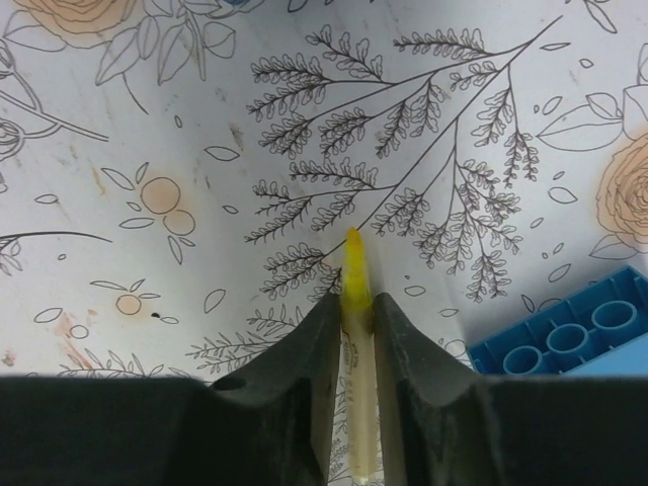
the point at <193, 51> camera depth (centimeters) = 12
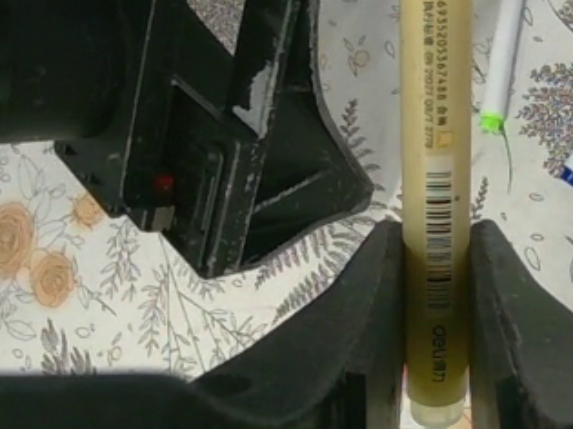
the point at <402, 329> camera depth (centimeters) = 13
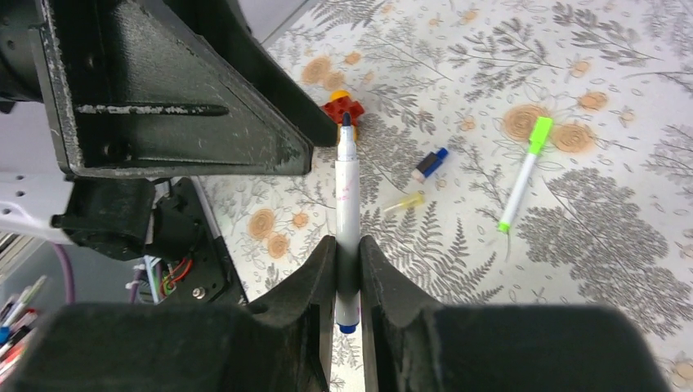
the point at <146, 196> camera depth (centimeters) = 37
